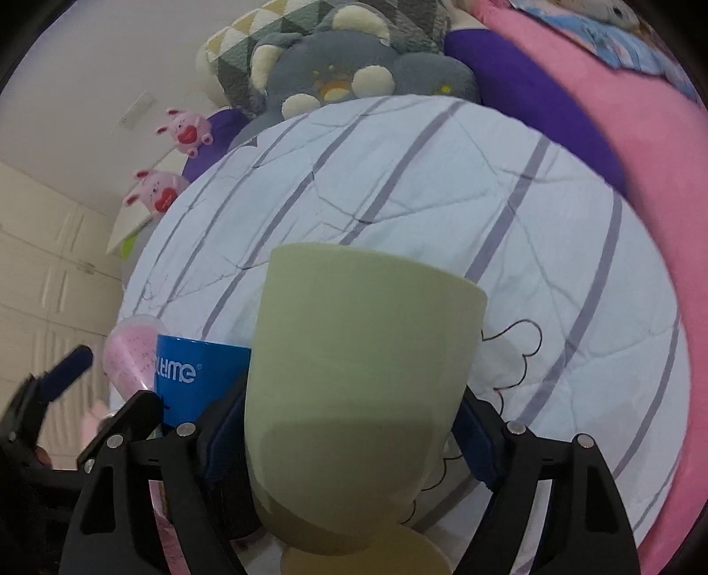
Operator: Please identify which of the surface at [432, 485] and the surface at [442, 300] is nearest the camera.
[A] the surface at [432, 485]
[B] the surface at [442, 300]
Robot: [B] the surface at [442, 300]
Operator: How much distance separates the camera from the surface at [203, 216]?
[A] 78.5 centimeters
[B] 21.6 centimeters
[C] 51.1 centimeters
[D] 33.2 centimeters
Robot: [B] 21.6 centimeters
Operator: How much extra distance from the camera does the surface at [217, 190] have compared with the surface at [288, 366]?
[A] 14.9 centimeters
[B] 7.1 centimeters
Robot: [A] 14.9 centimeters
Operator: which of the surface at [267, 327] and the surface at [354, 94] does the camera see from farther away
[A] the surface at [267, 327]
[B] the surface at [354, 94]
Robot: [B] the surface at [354, 94]
